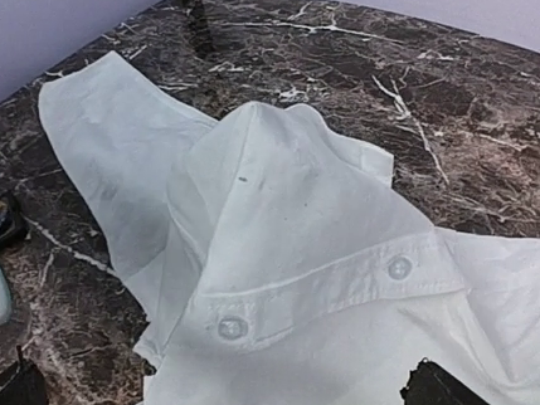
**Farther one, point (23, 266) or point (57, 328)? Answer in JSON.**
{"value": "point (23, 266)"}

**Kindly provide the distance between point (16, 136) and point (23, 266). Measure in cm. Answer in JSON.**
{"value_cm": 22.6}

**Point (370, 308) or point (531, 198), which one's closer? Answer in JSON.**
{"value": "point (370, 308)"}

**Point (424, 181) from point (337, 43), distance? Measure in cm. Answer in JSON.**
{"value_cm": 25.1}

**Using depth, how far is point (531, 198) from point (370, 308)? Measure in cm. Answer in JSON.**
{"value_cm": 20.6}

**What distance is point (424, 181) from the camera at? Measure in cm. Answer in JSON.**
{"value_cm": 34.1}

